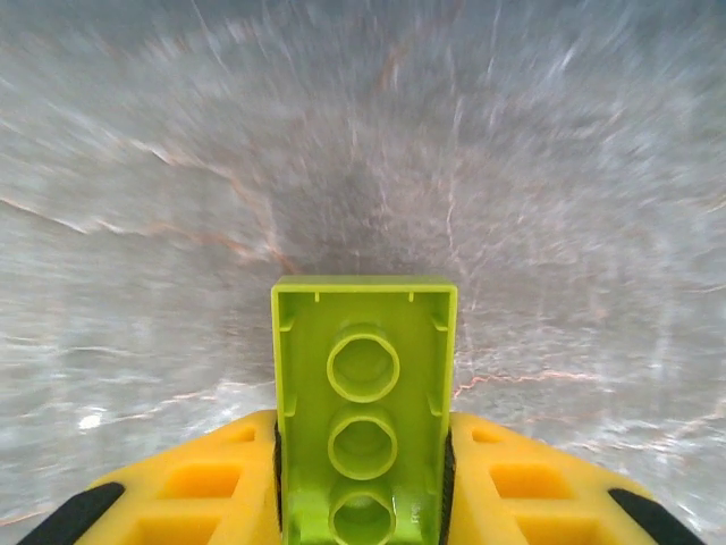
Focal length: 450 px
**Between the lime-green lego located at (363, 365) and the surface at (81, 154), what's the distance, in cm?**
8.7 cm

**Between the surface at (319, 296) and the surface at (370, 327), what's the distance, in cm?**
1.1 cm

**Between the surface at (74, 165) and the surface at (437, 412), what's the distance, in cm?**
10.4 cm

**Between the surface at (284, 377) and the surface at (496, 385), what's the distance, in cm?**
6.9 cm

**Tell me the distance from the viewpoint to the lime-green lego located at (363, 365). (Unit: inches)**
3.4 in

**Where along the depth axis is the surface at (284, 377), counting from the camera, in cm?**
8.2 cm

